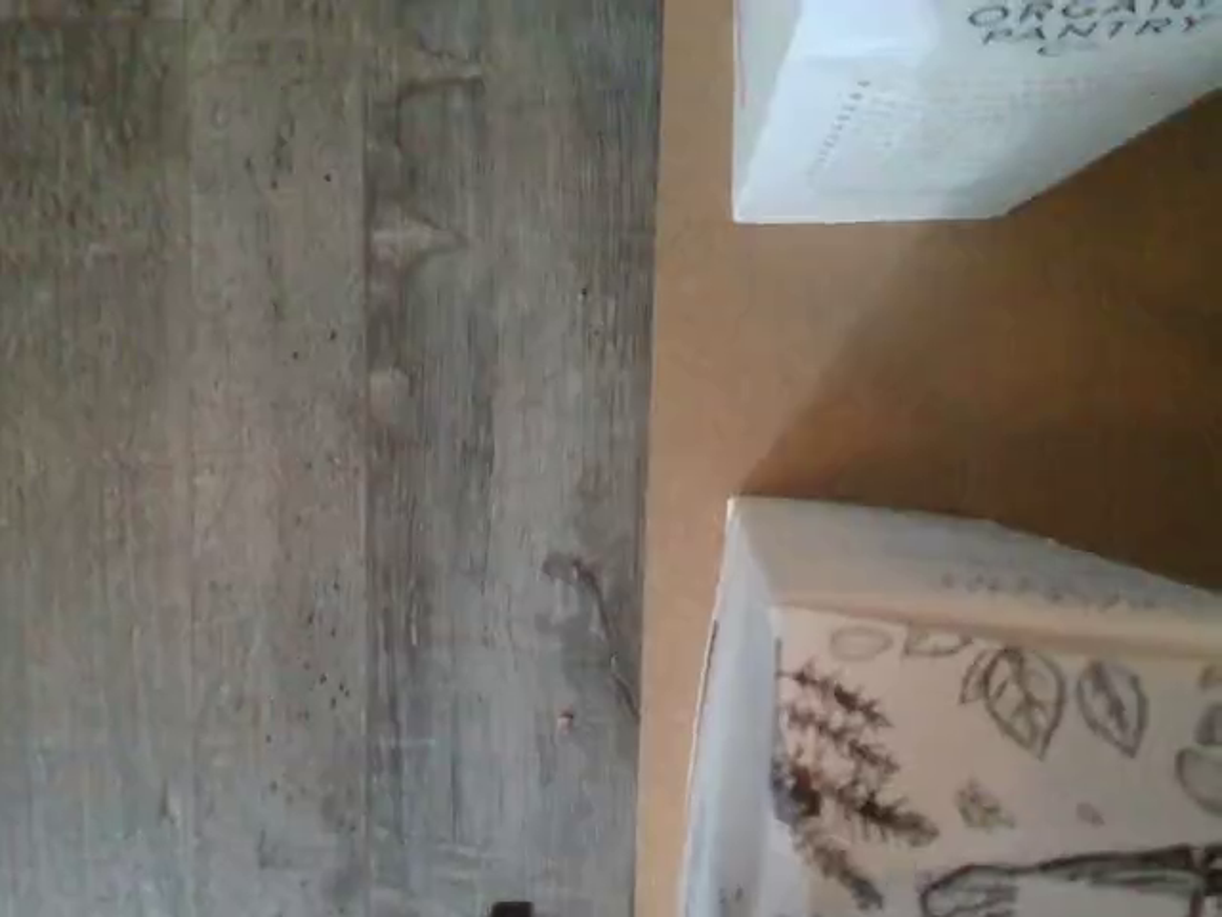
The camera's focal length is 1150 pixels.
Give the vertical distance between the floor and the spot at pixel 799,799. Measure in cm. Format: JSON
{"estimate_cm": 26}
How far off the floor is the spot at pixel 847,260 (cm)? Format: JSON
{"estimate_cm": 7}
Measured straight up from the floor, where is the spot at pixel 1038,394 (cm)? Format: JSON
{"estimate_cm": 8}
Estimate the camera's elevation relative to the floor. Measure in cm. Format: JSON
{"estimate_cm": 36}
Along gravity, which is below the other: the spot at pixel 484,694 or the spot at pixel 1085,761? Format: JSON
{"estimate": "spot at pixel 484,694"}
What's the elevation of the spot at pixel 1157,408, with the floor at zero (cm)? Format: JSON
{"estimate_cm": 8}
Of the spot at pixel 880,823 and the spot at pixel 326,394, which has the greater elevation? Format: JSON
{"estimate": "spot at pixel 880,823"}
